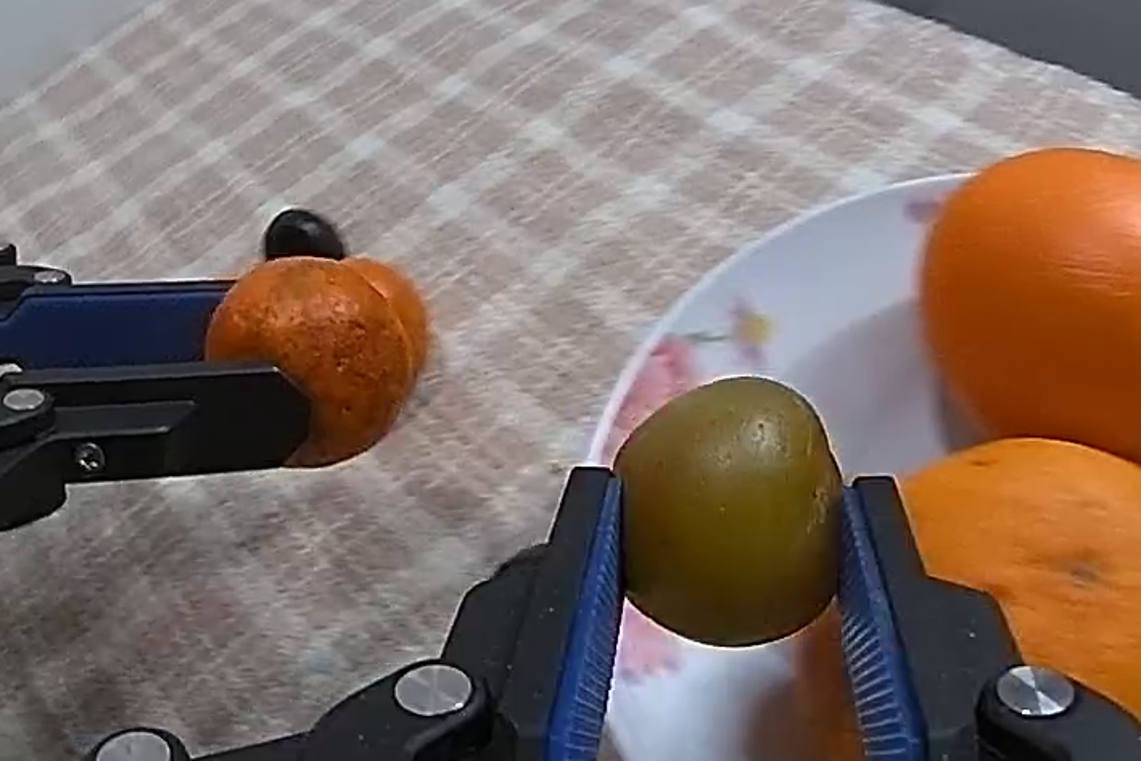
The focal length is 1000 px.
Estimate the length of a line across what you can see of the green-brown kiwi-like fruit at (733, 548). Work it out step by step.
Actual span: about 3.4 cm
Endpoints: (720, 380), (742, 646)
Span in the image = sqrt((742 - 720)^2 + (646 - 380)^2) = 267 px
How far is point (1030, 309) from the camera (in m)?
0.172
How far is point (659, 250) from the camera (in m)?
0.273
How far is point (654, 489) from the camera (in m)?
0.119
